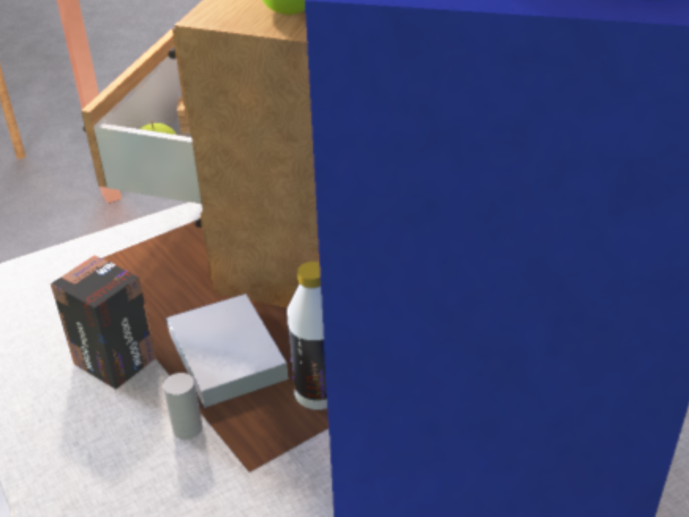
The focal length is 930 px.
What's the straight distance from the spot at pixel (198, 269) over to the bottle at pixel (308, 339)?
Options: 529 mm | 1316 mm | 834 mm | 336 mm
336 mm
distance camera the spot at pixel (185, 279)
Options: 1289 mm | 604 mm | 283 mm
1289 mm
Depth reading at the box at pixel (226, 350)?
Options: 2264 mm | 284 mm | 567 mm | 1133 mm
1133 mm
